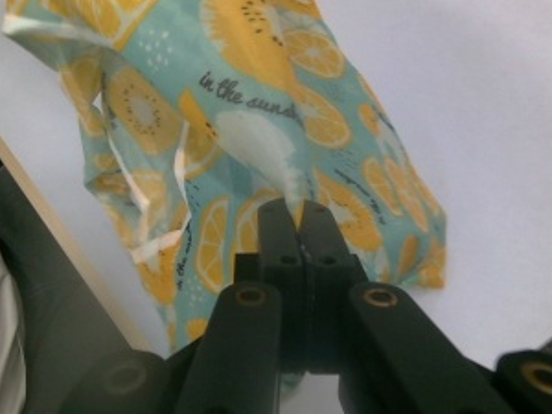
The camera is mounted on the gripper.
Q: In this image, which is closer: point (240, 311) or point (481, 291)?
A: point (240, 311)
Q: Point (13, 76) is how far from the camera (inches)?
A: 16.1 inches
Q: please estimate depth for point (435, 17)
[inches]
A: 14.8 inches
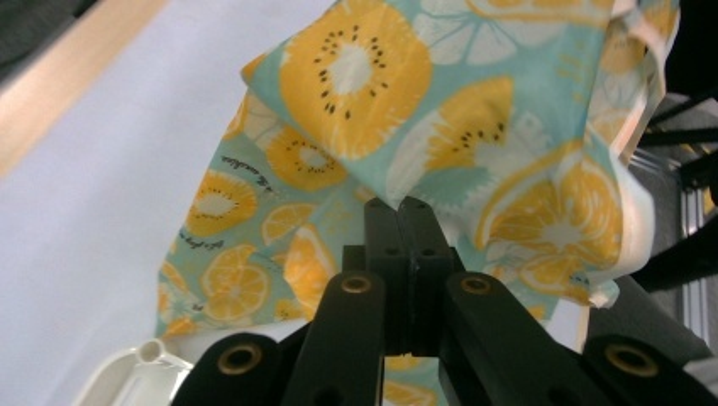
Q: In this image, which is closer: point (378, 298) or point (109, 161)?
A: point (378, 298)
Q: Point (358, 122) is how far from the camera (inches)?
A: 4.8 inches
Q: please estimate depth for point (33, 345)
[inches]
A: 10.1 inches
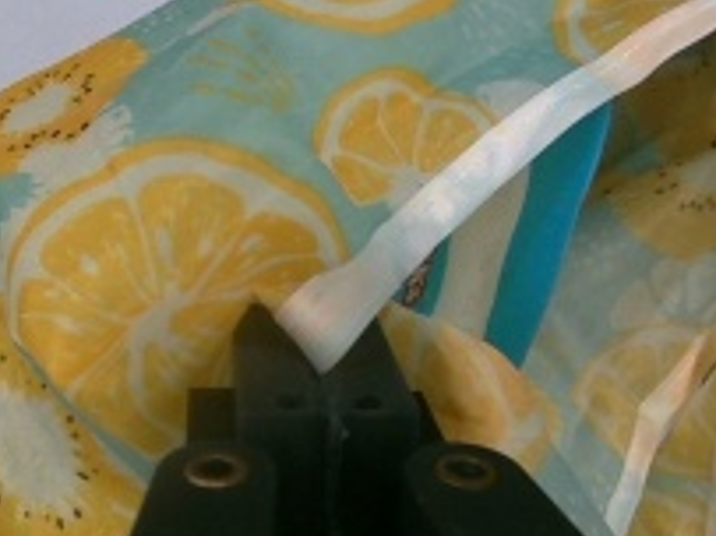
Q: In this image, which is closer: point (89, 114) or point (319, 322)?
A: point (319, 322)
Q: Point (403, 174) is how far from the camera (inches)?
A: 4.0 inches
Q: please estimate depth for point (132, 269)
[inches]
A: 3.9 inches
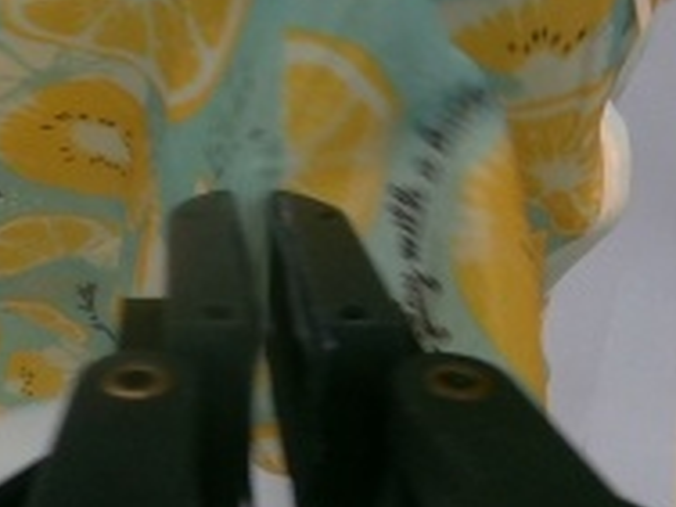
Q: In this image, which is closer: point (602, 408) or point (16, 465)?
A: point (16, 465)
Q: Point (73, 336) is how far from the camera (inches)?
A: 9.7 inches
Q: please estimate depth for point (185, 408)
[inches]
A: 2.7 inches
